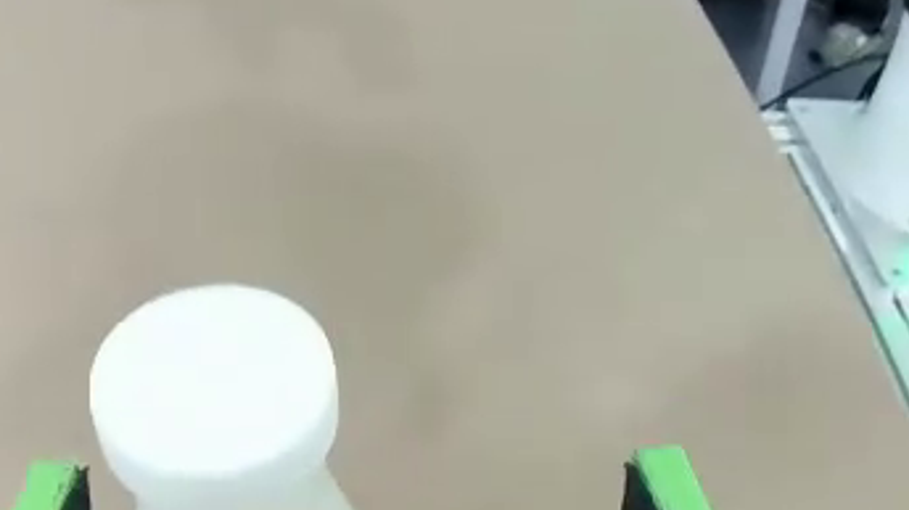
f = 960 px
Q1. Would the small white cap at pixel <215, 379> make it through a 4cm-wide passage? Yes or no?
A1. No.

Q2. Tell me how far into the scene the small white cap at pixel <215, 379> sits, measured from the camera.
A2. 7.6in.

